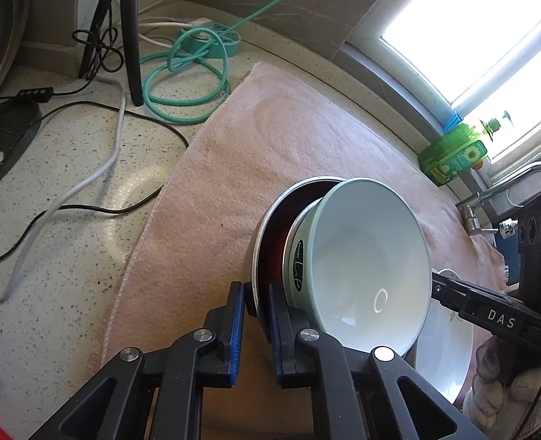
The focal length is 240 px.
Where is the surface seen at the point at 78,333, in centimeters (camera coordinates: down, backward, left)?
(8.8, -12.8, 15.0)

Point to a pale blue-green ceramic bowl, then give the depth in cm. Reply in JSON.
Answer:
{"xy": [364, 264], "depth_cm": 14.7}

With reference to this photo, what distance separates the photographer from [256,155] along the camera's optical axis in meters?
0.229

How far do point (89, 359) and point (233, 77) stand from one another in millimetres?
395

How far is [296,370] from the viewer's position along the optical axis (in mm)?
66

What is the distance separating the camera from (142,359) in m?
0.062

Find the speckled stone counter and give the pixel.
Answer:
[47,240]

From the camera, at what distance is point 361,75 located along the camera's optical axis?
41.6 cm

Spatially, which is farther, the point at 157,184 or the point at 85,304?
the point at 157,184

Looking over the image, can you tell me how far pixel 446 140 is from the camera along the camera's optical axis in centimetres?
42.4

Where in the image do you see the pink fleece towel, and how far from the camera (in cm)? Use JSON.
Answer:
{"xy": [282, 134], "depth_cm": 25.7}

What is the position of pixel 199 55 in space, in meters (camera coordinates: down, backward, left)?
(-0.246, -0.286, 0.102)

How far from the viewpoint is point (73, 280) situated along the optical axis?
14.3 centimetres

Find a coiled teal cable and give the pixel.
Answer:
[184, 83]

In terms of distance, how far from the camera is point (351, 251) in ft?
0.475

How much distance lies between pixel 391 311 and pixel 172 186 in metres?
0.184

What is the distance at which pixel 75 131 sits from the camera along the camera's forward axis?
186mm

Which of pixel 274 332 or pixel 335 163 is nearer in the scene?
pixel 274 332

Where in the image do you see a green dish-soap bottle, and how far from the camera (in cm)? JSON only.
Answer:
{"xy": [454, 158], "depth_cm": 40.4}

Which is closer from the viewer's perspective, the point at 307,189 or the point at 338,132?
the point at 307,189

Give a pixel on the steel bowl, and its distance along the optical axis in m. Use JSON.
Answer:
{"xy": [263, 240], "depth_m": 0.128}

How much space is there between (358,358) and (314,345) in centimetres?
1.7

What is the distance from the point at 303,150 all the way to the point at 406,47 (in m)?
0.506
